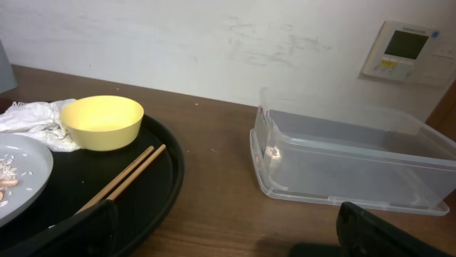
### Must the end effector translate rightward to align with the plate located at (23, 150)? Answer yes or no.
No

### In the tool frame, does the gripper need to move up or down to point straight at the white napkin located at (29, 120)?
Down

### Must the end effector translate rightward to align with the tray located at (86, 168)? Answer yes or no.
No

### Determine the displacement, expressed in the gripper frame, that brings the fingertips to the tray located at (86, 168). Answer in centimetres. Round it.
Left 20 centimetres, then down 12 centimetres, then forward 20 centimetres

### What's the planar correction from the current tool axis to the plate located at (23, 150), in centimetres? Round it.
Left 28 centimetres, then down 9 centimetres

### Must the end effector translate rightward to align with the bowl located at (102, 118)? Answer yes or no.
No

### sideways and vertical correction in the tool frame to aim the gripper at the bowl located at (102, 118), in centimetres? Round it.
Left 22 centimetres, then down 8 centimetres

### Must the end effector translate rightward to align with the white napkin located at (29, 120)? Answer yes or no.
No

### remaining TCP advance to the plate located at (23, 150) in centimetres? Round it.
~20 centimetres

